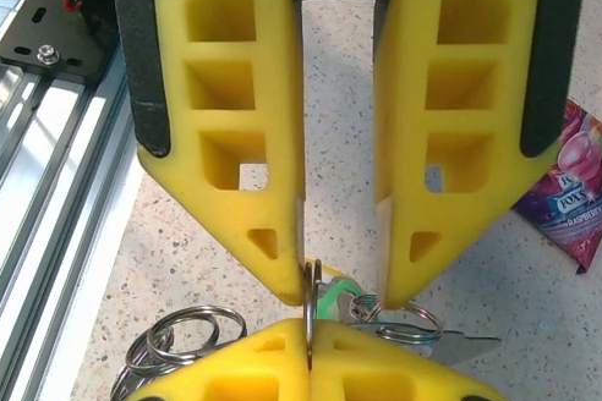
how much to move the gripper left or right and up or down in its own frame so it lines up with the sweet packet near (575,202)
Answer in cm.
19.4 cm right; 10.2 cm down.
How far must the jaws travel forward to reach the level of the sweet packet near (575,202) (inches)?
Approximately 9.0 in.
